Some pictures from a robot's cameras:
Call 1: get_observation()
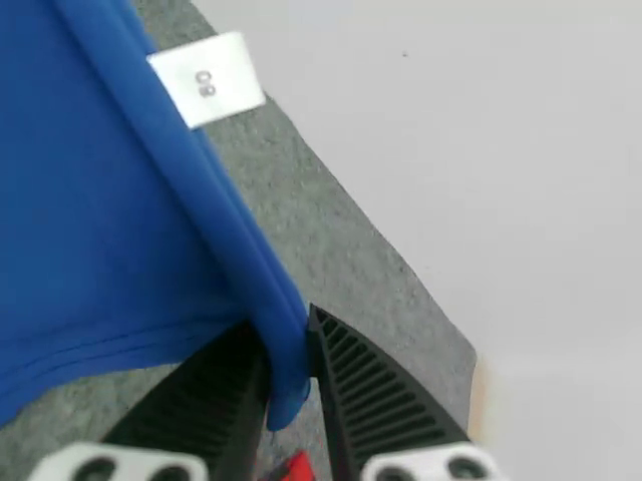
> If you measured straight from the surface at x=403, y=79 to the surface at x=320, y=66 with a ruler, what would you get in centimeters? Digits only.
7.3
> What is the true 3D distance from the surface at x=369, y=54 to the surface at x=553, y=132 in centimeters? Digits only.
16.4
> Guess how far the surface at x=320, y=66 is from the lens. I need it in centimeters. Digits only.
39.4
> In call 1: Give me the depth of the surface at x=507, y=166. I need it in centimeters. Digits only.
40.7
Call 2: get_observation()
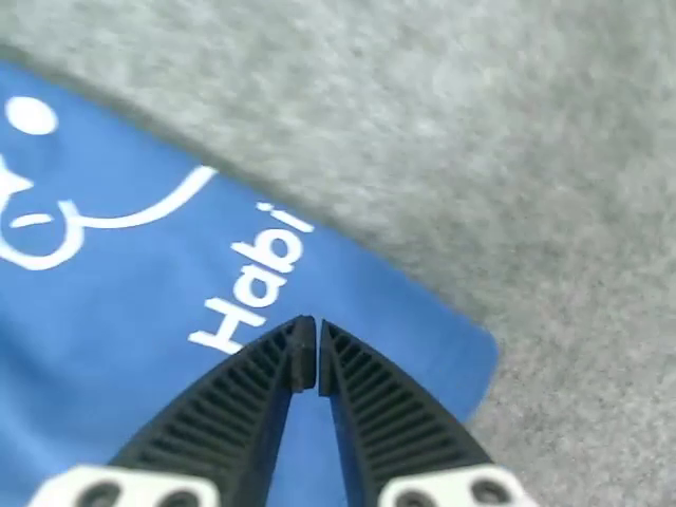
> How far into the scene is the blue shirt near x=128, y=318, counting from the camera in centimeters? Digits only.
16.4
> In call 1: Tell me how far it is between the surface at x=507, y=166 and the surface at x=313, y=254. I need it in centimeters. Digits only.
19.1
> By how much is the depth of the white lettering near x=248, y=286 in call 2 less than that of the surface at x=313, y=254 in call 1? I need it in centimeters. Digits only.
24.2
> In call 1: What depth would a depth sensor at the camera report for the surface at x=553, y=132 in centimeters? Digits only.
37.2
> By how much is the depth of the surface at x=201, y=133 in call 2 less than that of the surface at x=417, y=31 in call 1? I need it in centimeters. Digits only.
19.7
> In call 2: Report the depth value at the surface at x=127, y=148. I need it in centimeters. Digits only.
15.5
